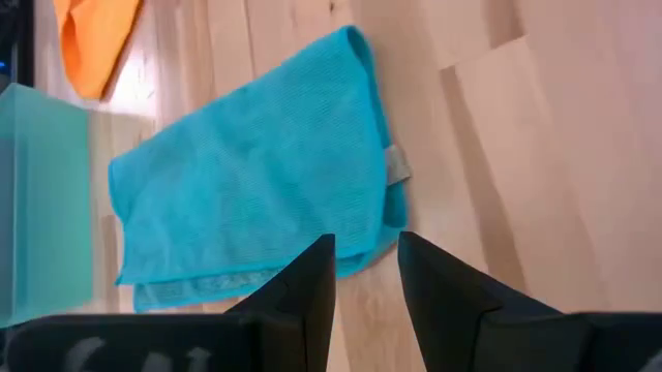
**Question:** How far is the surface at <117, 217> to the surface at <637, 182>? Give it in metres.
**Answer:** Looks like 0.416 m.

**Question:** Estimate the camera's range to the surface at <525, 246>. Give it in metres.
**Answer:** That's 0.157 m.

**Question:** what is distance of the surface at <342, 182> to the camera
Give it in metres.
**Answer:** Maybe 0.199 m.

